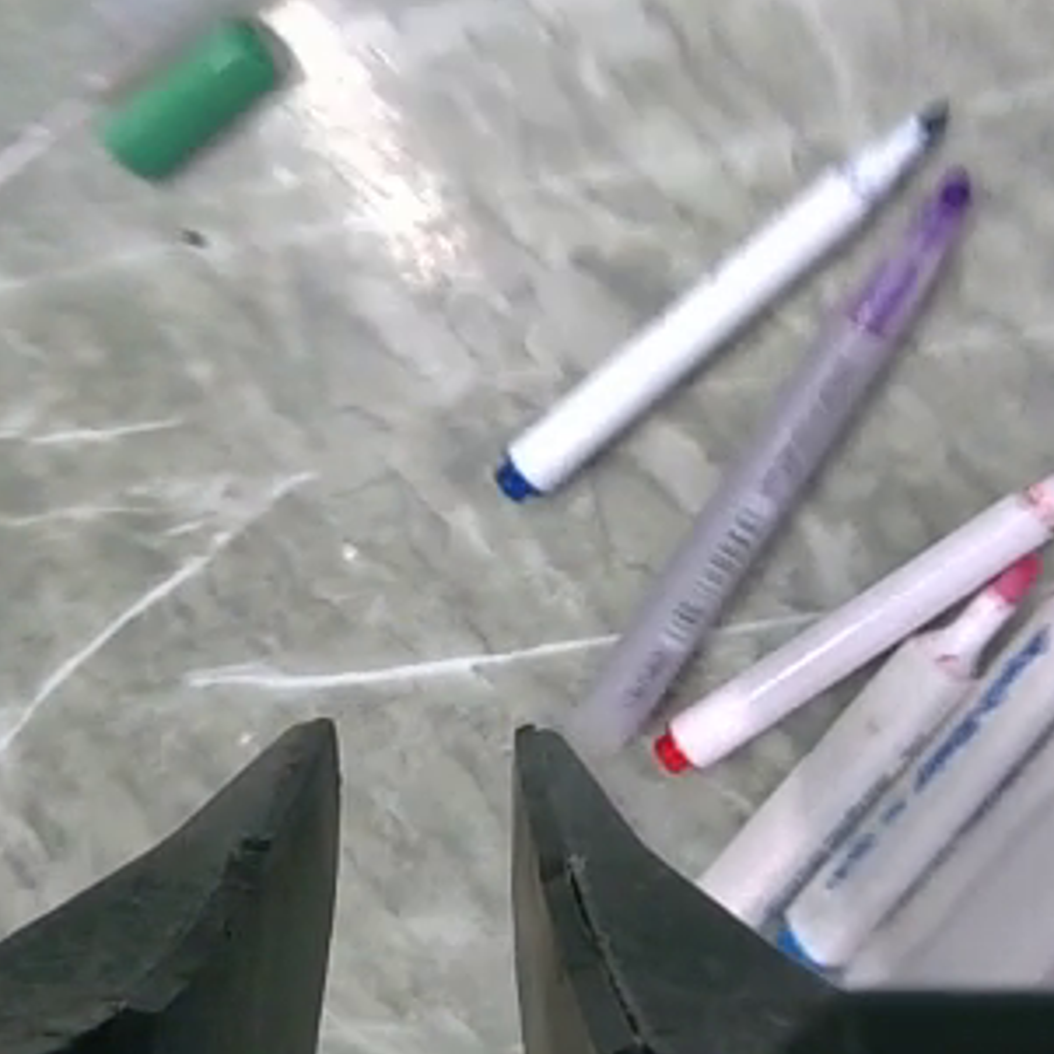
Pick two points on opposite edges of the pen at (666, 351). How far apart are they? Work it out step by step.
Physical size: about 8.9 cm
Opposite edges: (503, 493), (948, 108)
Size in pixels = sqrt((948 - 503)^2 + (493 - 108)^2) = 588 px
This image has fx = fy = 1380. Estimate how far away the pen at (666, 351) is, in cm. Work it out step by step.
Distance from the camera = focal length * physical size / size in pixels = 1380 * 8.9 / 588 = 20.9 cm
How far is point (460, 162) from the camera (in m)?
0.224
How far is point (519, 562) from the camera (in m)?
0.238
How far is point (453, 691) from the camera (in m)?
0.248
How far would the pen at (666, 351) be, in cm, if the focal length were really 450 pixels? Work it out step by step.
Distance from the camera = focal length * physical size / size in pixels = 450 * 8.9 / 588 = 6.8 cm
